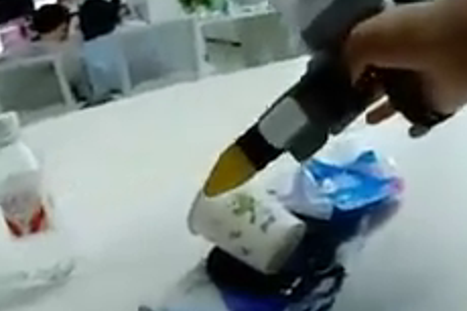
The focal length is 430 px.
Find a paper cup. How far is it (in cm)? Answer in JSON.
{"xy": [248, 222], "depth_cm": 33.8}
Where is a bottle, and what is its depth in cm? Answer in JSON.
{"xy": [19, 185], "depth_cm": 38.0}
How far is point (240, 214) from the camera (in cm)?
34.4
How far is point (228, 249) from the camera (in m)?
0.35
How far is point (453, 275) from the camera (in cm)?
30.5
